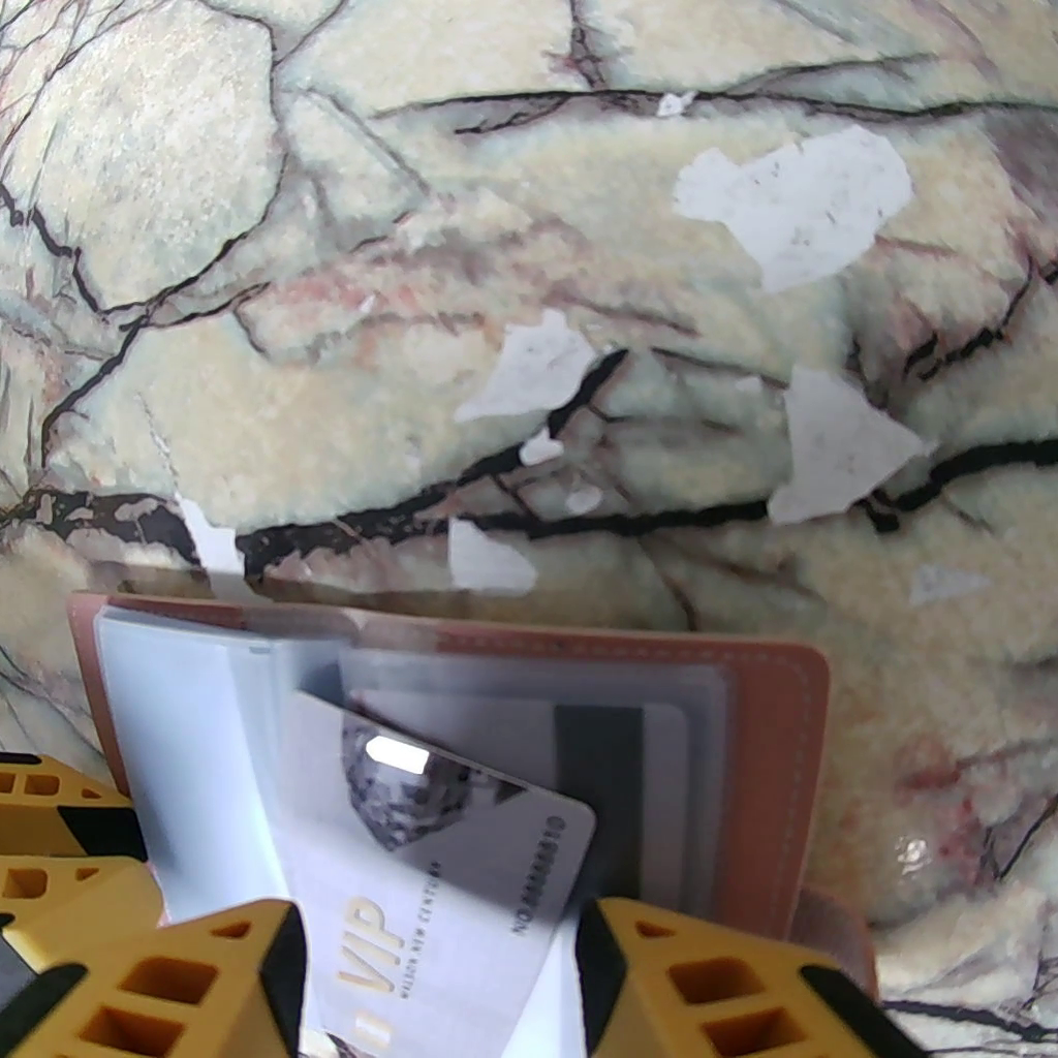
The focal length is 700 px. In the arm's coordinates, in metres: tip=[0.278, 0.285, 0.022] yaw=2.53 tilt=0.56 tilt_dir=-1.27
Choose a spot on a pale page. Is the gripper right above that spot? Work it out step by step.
Pale page: at (182, 745)
Going straight down, the gripper lands at: (506, 833)
Offset right in the image ≈ -0.072 m
Offset up in the image ≈ 0.000 m
Image right, in the arm's axes = (cos(yaw), sin(yaw)) = (cos(2.53), sin(2.53)) = (-0.819, 0.574)
Image up, in the arm's axes = (-sin(yaw), cos(yaw)) = (-0.574, -0.819)
Move = offset right · image right + offset up · image up = -0.072 · (-0.819, 0.574) + 0.000 · (-0.574, -0.819) = (0.059, -0.041) m
New position = tip + move = (0.278, 0.285) + (0.059, -0.041) = (0.337, 0.244) m
Length of the move = √(0.059² + (-0.041)²) = 0.072 m
Lined up (within 0.02 m)? 0.072 ≥ 0.02, so no
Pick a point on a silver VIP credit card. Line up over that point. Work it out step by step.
Silver VIP credit card: at (430, 879)
Going straight down, the gripper lands at: (506, 833)
Offset right in the image ≈ -0.014 m
Offset up in the image ≈ -0.013 m
Image right, in the arm's axes = (cos(yaw), sin(yaw)) = (cos(2.53), sin(2.53)) = (-0.819, 0.574)
Image up, in the arm's axes = (-sin(yaw), cos(yaw)) = (-0.574, -0.819)
Move = offset right · image right + offset up · image up = -0.014 · (-0.819, 0.574) + (-0.013) · (-0.574, -0.819) = (0.019, 0.003) m
New position = tip + move = (0.278, 0.285) + (0.019, 0.003) = (0.297, 0.288) m
Length of the move = √(0.019² + 0.003²) = 0.019 m
Already lined up (within 0.02 m)? 0.019 < 0.02, so yes
